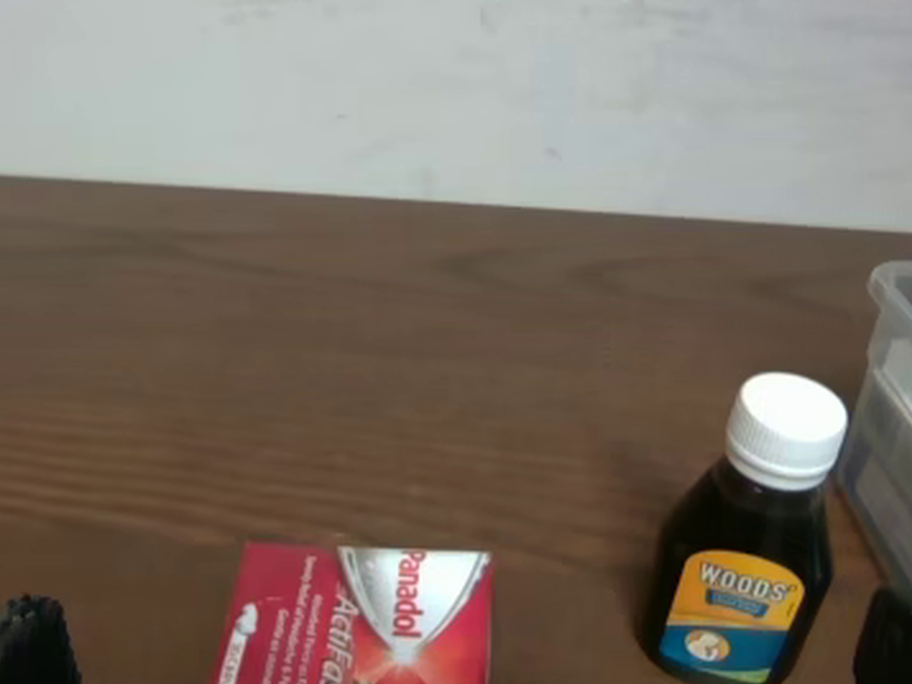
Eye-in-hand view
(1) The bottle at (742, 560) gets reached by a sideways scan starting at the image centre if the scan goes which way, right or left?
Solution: right
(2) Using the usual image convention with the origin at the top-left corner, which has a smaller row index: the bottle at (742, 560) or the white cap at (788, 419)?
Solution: the white cap
